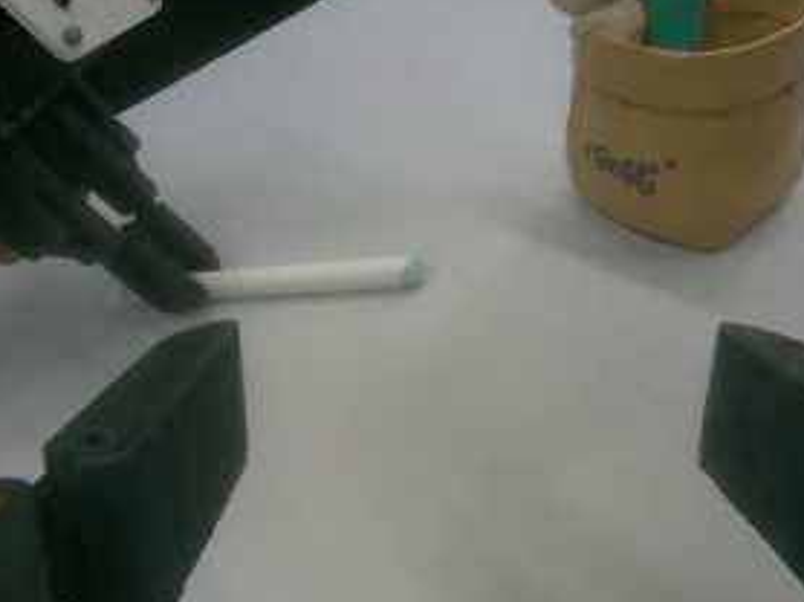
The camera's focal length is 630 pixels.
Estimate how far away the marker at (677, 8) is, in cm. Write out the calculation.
Actual span ≈ 2.0 cm
Edges: (646, 8), (704, 8)
Apparent span = 704 - 646 = 58 px
Distance = focal length × actual span / apparent span = 630 × 2.0 / 58 = 21.7 cm
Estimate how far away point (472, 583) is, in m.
0.169
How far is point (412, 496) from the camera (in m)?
0.192
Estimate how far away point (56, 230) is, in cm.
23.2
